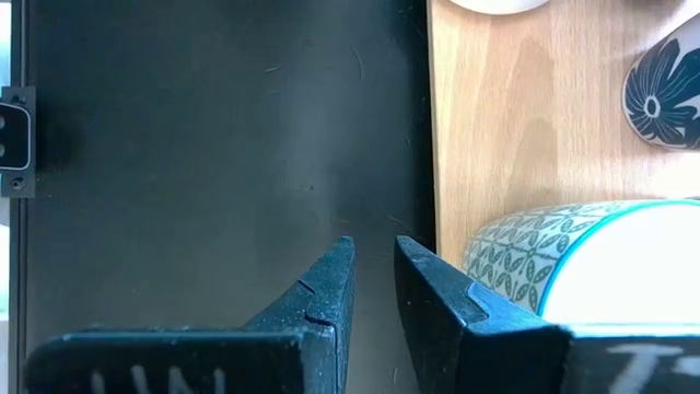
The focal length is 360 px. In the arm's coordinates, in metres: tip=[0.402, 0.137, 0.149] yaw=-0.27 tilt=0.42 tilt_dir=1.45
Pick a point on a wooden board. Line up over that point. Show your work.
Wooden board: pixel (514, 120)
Spot straight below the gripper: (377, 235)
Offset right in the picture ≈ 0.081 m
Offset up in the picture ≈ 0.070 m
Picture right, in the arm's axes = (cos(yaw), sin(yaw)) = (cos(-0.27), sin(-0.27)) = (0.964, -0.267)
Picture up, in the arm's axes = (-sin(yaw), cos(yaw)) = (0.267, 0.964)
Move = offset right × picture right + offset up × picture up = 0.081 × (0.964, -0.267) + 0.070 × (0.267, 0.964) = (0.097, 0.046) m
Target = tip + move = (0.402, 0.137) + (0.097, 0.046) = (0.499, 0.183) m
Length of the move = √(0.097² + 0.046²) = 0.107 m
Lined up before moving (within 0.02 m)? 0.107 ≥ 0.02, so no
